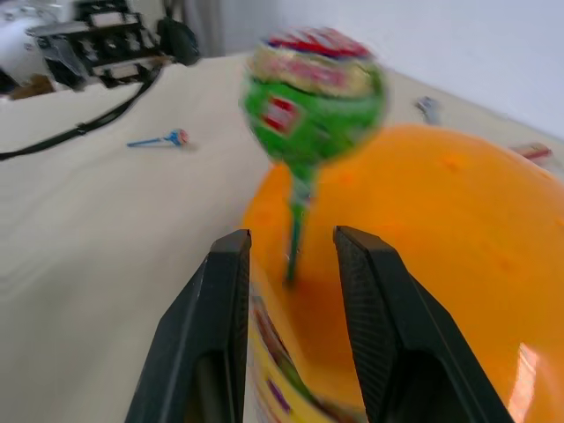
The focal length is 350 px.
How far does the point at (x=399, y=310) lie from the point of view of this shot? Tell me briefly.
The point at (x=399, y=310) is at a depth of 2.5 inches.
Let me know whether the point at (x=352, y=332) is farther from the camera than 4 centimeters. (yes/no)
Yes.
